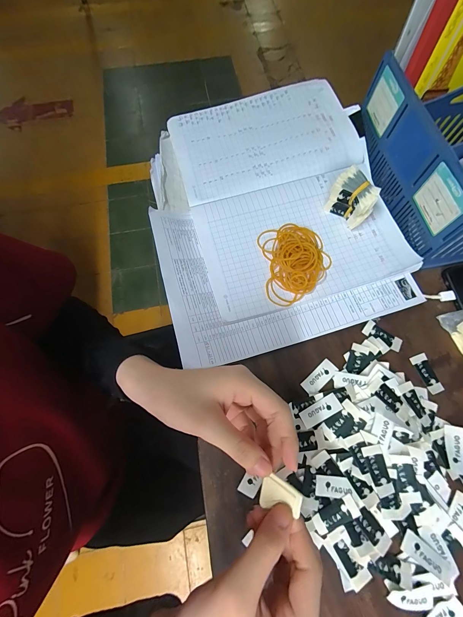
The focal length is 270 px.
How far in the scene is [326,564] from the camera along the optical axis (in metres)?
0.265

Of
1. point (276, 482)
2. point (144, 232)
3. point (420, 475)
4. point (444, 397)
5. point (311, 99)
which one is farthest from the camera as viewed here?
point (144, 232)

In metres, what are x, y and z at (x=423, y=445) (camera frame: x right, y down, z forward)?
(0.208, 0.149, 0.295)

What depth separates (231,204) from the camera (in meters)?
0.364

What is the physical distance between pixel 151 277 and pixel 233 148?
815 millimetres

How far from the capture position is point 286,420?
20.3 centimetres

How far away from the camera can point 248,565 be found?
168 mm

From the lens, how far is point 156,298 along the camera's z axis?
1.123 m

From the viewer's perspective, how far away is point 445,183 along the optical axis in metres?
0.286

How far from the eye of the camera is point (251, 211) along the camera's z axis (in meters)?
0.360

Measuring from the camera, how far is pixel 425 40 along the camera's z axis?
0.287 m

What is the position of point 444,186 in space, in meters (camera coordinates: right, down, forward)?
(0.225, -0.129, 0.288)

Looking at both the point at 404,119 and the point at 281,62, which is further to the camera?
the point at 281,62

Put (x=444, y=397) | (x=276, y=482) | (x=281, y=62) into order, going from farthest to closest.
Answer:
1. (x=281, y=62)
2. (x=444, y=397)
3. (x=276, y=482)

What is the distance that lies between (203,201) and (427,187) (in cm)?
26.7

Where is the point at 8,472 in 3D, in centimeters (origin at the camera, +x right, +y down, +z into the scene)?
(-17.0, 12.5, 20.8)

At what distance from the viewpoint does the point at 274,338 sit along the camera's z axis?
1.069 ft

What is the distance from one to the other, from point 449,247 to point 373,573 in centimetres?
35.4

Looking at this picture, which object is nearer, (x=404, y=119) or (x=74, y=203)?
(x=404, y=119)

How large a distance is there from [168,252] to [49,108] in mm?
1480

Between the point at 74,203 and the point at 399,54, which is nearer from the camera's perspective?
the point at 399,54

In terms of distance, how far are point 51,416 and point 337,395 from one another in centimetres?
29.2

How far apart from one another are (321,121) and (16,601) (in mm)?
592
